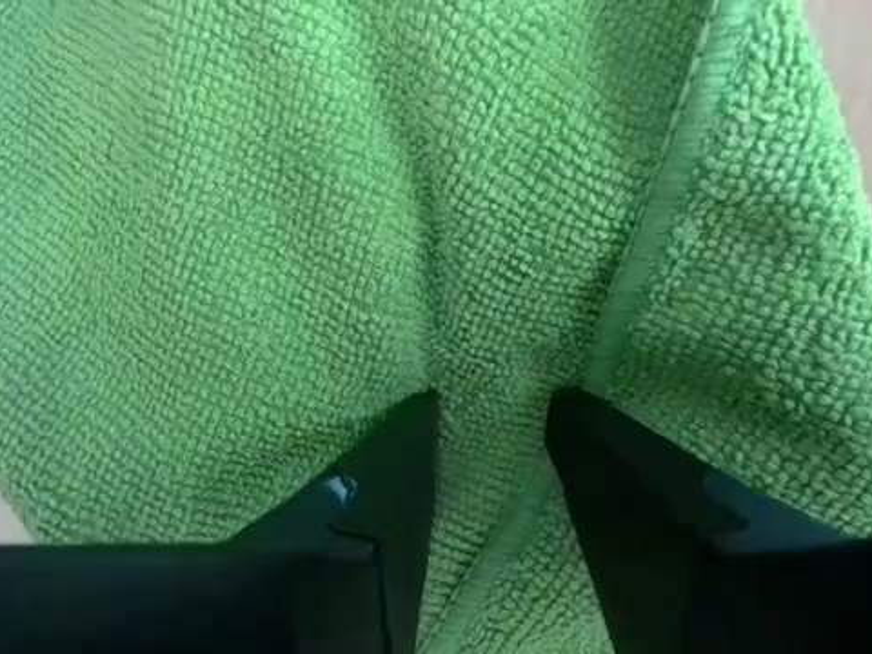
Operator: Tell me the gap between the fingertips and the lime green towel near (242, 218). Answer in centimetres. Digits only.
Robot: 6.1
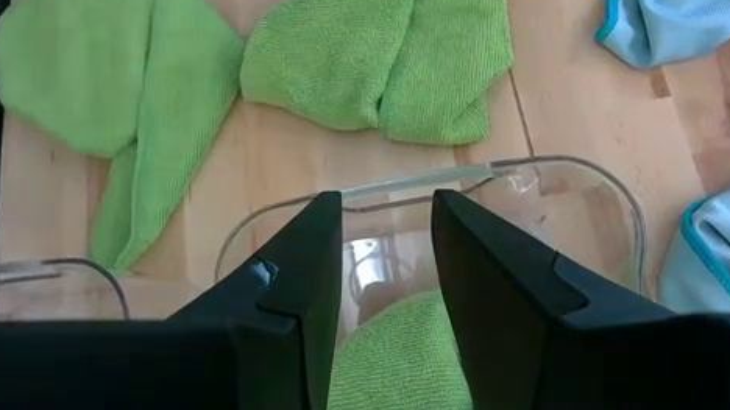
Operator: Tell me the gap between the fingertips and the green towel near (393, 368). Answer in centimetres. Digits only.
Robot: 14.7
